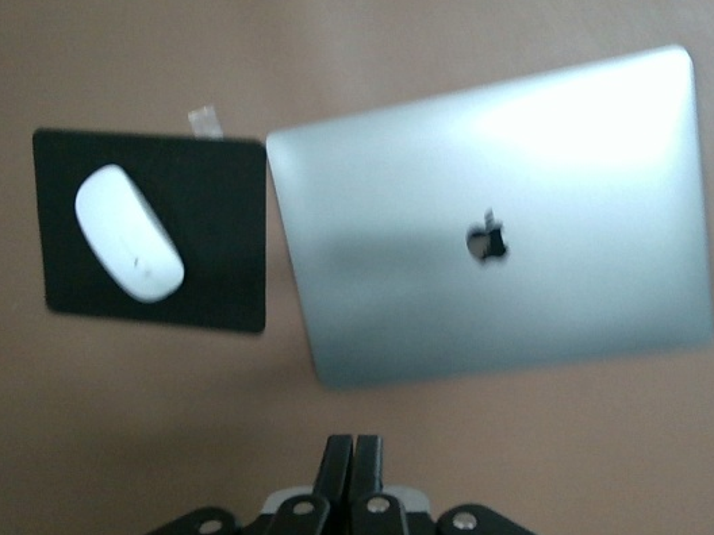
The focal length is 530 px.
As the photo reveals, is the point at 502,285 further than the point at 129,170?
No

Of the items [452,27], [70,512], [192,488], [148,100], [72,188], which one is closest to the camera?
[452,27]

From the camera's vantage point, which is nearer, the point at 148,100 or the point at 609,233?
the point at 609,233

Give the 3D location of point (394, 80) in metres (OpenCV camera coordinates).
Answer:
(0.028, -0.137, 0.382)

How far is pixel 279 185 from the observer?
1.351 ft

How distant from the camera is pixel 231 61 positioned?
1.326ft

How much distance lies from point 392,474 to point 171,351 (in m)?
0.220

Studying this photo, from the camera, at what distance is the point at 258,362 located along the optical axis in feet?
1.479

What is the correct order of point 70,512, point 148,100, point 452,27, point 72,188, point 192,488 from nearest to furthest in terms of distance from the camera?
point 452,27, point 148,100, point 72,188, point 192,488, point 70,512

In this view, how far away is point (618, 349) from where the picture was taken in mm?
382

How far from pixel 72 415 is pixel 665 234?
531mm

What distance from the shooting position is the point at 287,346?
44.2 cm

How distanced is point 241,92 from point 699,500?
18.94 inches

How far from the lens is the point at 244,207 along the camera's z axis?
1.397 ft

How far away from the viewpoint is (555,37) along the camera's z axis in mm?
354

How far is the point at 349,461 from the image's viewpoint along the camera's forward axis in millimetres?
144

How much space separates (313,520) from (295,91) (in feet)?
1.129

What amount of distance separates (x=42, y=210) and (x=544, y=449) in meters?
0.467

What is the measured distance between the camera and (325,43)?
1.270 ft

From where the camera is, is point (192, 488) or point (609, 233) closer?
point (609, 233)

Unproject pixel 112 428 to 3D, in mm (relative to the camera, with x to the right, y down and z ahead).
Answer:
(-225, 149, 495)

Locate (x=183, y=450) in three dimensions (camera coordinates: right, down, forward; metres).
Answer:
(-0.157, 0.167, 0.485)

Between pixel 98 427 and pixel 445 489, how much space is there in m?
0.323
